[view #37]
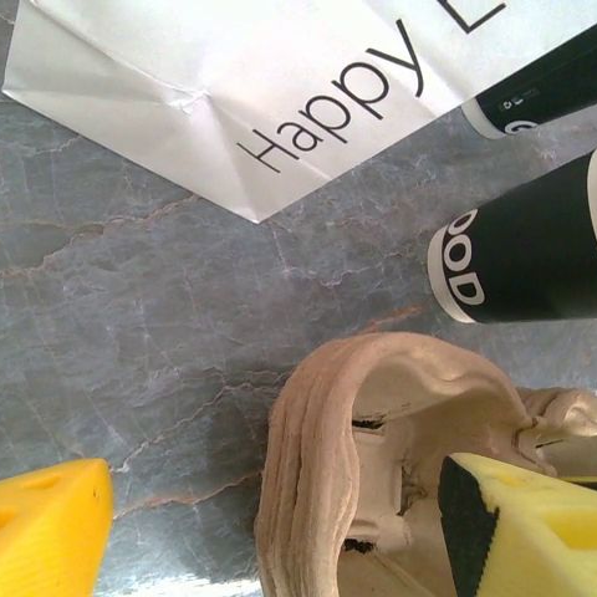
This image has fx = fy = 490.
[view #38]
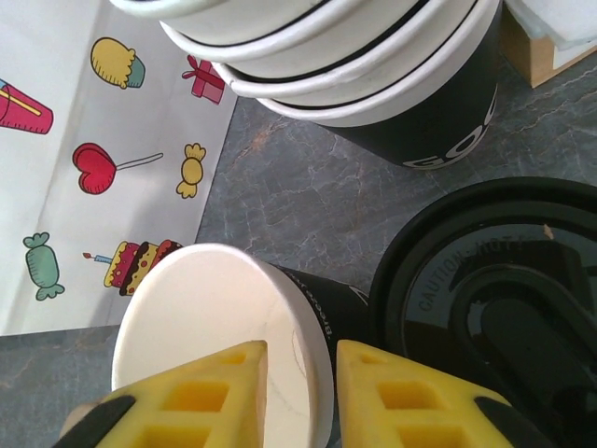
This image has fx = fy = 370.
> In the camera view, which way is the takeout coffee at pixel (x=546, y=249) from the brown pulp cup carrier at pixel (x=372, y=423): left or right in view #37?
right
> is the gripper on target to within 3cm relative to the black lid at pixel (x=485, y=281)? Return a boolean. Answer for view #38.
false
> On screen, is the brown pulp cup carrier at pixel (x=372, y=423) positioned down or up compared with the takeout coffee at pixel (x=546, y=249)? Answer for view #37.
down
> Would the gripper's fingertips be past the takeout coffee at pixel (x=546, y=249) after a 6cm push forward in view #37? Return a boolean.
false
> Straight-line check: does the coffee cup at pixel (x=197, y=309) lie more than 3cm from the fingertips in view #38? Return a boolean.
true
